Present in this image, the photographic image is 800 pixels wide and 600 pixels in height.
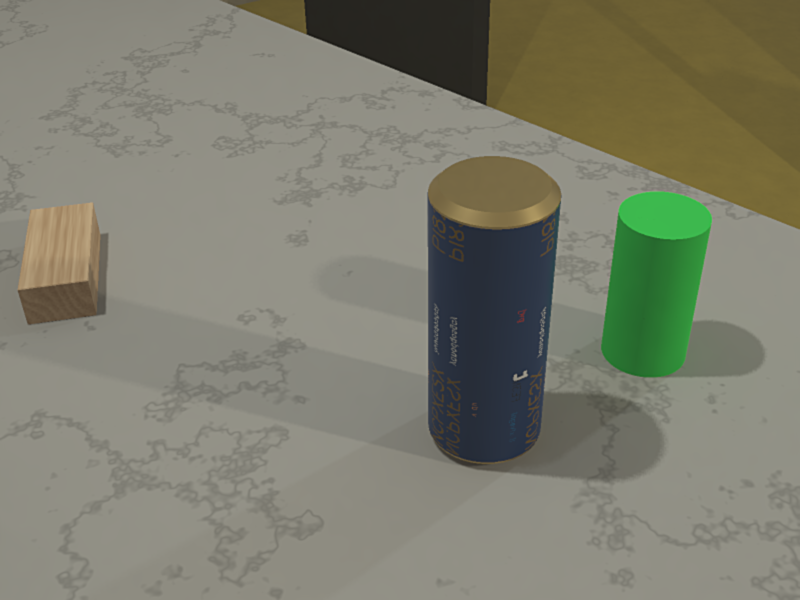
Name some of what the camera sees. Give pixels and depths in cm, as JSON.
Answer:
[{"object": "cylinder", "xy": [654, 282], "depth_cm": 47.3}, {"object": "can", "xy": [489, 305], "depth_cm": 40.2}]

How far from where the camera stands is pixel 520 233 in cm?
38.3

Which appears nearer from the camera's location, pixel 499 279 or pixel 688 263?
pixel 499 279

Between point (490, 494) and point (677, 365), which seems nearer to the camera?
point (490, 494)

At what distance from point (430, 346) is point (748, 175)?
2.02m

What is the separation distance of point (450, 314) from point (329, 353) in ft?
0.42

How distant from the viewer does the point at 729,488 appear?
446 millimetres

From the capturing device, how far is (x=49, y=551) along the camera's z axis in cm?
42.4

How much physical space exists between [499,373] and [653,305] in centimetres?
10.2

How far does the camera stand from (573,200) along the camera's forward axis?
0.65 meters

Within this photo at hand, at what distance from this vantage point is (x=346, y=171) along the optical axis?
26.91 inches

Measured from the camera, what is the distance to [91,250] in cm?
57.3

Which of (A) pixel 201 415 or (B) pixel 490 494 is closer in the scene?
(B) pixel 490 494

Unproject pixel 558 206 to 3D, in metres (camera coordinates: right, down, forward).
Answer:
(0.062, -0.037, 0.393)

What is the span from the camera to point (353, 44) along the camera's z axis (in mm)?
2640

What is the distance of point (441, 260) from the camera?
1.319 feet

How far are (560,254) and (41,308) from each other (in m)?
0.30

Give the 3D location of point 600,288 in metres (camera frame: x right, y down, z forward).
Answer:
(0.113, -0.007, 0.569)
